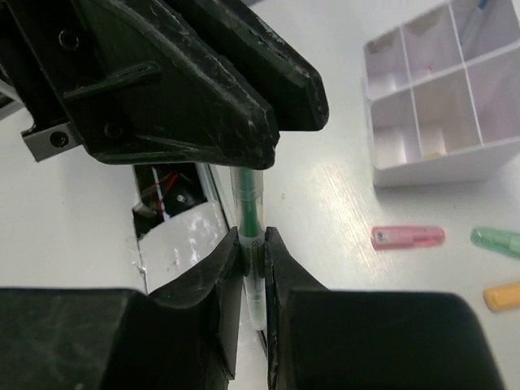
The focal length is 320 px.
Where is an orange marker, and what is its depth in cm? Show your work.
Pixel: (504, 295)
Endpoints: (500, 285), (505, 309)
Size in the image = √((505 − 500)² + (309 − 285)²) = 25 px
True size ≈ 2.6 cm
Distance from the camera = focal length × true size ÷ size in the image = 320 × 2.6 ÷ 25 = 33.3 cm
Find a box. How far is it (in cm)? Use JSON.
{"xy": [422, 171], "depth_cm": 36.4}
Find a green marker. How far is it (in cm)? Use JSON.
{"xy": [497, 239], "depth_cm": 36.7}
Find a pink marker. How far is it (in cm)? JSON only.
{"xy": [408, 236], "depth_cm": 39.4}
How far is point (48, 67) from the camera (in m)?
0.101
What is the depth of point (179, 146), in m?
0.100
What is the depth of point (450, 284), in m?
0.370
